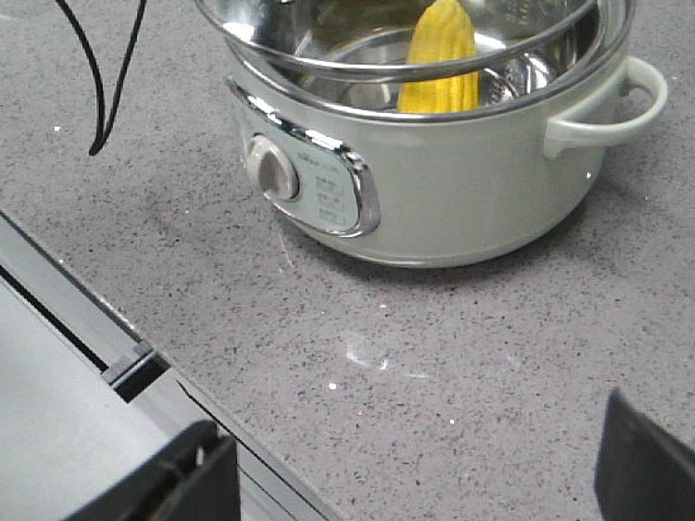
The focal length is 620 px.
* **sideways offset of the yellow corn from fingertips:** Right 2.2 cm.
* **the pot at 452,189 alignment move from the gripper's centerline:** Right 2.2 cm, up 0.5 cm.
* **the pot at 452,189 depth along approach from fingertips:** 23.0 cm.
* **the yellow corn forward offset from the jaw tips along the tool axis:** 34.8 cm.
* **the yellow corn up/down from approach axis (gripper frame):** Up 8.4 cm.
